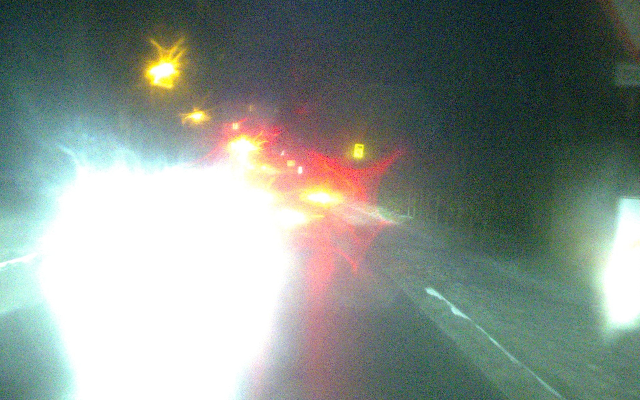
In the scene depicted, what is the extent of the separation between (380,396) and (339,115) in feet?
156

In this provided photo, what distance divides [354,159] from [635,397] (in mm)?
48131

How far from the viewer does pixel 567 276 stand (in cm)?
1611

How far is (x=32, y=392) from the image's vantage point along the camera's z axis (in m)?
7.86

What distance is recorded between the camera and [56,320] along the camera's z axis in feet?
39.3

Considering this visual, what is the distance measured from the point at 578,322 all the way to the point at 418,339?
1.61m

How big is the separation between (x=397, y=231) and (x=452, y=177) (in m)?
12.1

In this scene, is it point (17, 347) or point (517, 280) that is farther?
point (517, 280)

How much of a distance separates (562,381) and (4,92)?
30079 millimetres

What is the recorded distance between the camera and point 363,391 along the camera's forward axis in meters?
8.05

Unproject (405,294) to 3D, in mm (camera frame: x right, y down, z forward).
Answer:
(1129, 1255, 14724)

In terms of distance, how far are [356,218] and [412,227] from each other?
7.44 meters

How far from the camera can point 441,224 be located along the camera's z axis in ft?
102

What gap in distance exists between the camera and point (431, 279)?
16602mm

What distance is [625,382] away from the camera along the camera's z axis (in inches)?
313

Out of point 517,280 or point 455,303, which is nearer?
point 455,303

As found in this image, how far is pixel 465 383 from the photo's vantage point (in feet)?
28.1

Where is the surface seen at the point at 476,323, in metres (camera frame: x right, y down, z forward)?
(1.59, 1.27, 11.45)

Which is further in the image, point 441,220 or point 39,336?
point 441,220

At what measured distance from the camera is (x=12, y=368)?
29.7 feet

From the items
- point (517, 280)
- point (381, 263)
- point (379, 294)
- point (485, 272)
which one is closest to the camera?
point (379, 294)

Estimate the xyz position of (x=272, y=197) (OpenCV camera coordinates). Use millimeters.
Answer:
(-964, 23, 24416)

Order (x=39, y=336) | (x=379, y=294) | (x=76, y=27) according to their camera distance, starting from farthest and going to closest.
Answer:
(x=76, y=27)
(x=379, y=294)
(x=39, y=336)
